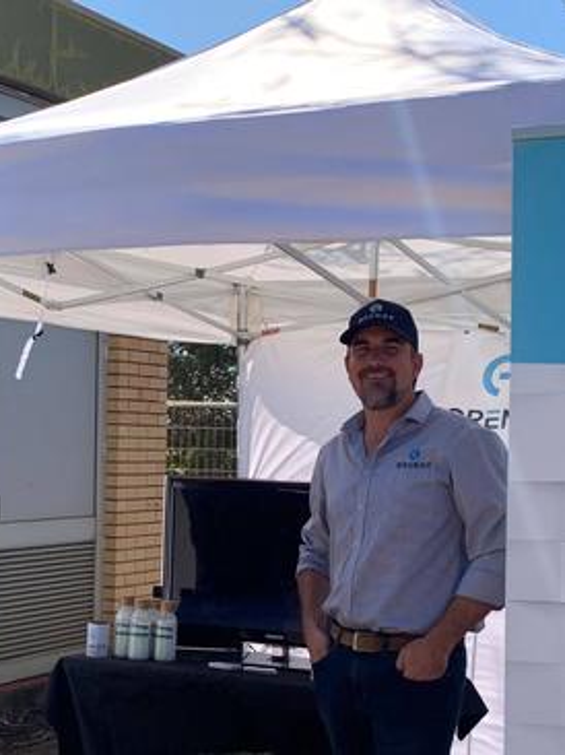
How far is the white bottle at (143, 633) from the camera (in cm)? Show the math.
Opposite edges: (144, 599), (139, 660)
Actual size ≈ 20.3 cm
Size in pixels = √((144 − 139)² + (660 − 599)²) = 61 px
Focal length ≈ 1200 px
Depth = focal length × actual size ÷ size in pixels = 1200 × 20.3 ÷ 61 = 399.3 cm
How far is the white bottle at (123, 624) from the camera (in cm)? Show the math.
Opposite edges: (126, 596), (118, 658)
Actual size ≈ 20.8 cm
Size in pixels = √((126 − 118)² + (658 − 596)²) = 63 px
Depth = focal length × actual size ÷ size in pixels = 1200 × 20.8 ÷ 63 = 396.2 cm
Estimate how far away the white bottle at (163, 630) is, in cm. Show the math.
Opposite edges: (167, 599), (164, 661)
Actual size ≈ 20.7 cm
Size in pixels = √((167 − 164)² + (661 − 599)²) = 62 px
Depth = focal length × actual size ÷ size in pixels = 1200 × 20.7 ÷ 62 = 400.6 cm
